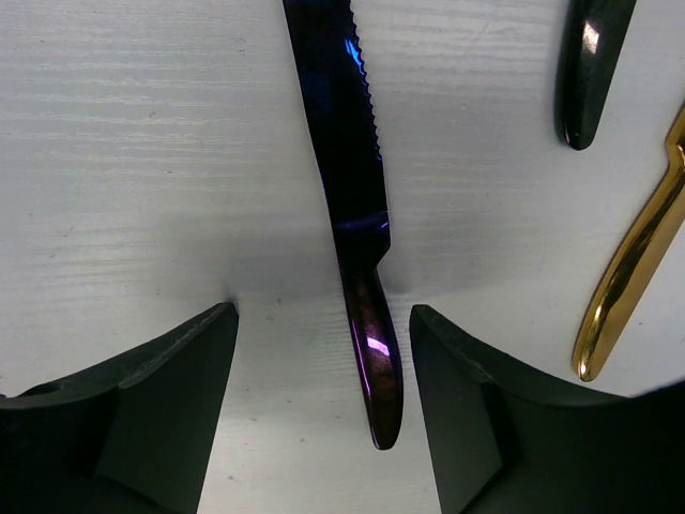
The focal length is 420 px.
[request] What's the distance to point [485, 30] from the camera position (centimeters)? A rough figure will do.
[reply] 12
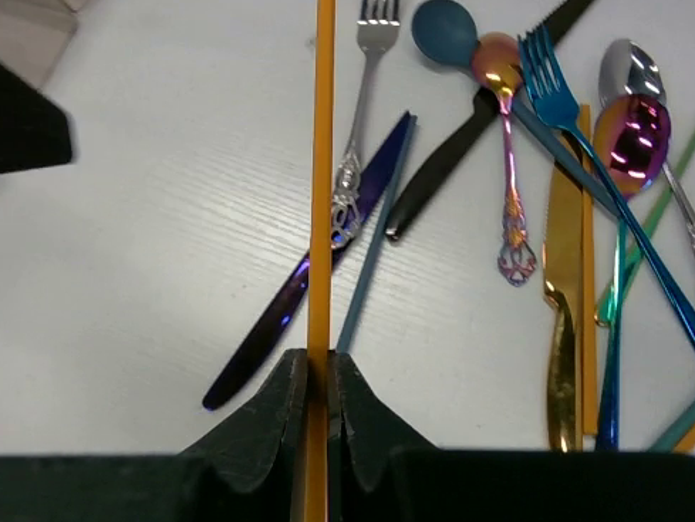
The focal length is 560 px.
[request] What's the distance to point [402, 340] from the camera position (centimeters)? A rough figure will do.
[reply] 31
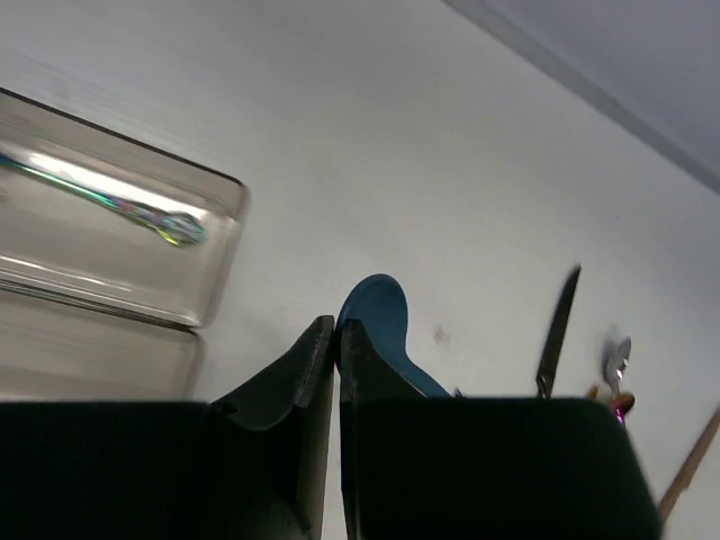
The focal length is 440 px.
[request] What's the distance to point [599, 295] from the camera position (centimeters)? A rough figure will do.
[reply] 43
